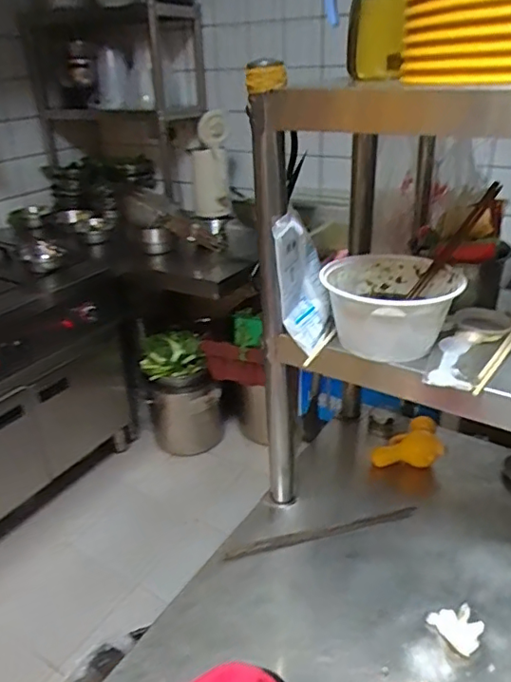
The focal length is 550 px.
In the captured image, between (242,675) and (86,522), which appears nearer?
(242,675)

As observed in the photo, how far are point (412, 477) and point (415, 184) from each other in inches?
18.31

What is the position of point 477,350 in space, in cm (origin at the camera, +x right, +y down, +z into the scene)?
(25.7, 1.2, 63.4)

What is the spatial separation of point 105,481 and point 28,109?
160.7cm

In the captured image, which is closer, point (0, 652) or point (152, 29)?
point (0, 652)

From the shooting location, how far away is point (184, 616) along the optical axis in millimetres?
661

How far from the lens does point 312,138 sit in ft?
6.74

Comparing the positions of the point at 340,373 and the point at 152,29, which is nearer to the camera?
the point at 340,373

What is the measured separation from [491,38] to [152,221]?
4.731 ft

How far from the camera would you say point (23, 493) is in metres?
1.67

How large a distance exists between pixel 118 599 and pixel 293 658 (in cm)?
105.4

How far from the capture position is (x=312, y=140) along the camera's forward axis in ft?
6.72

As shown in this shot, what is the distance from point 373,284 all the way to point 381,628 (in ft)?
1.37

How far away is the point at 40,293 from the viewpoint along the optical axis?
1719mm

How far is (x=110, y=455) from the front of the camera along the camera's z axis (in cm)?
201.2

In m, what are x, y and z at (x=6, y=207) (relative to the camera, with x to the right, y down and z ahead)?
(-1.067, -0.571, 2.340)

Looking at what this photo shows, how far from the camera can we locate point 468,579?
2.281 feet

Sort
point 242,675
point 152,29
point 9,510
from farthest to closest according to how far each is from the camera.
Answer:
point 152,29, point 9,510, point 242,675

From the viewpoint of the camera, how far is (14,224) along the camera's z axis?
89.92 inches

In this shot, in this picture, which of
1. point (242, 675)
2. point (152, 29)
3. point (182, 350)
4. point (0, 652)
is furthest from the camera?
point (152, 29)

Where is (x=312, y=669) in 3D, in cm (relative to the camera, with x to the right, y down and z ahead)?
(6.3, 36.6, 60.9)

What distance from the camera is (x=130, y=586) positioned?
5.096 ft

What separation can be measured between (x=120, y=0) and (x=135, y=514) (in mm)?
1784
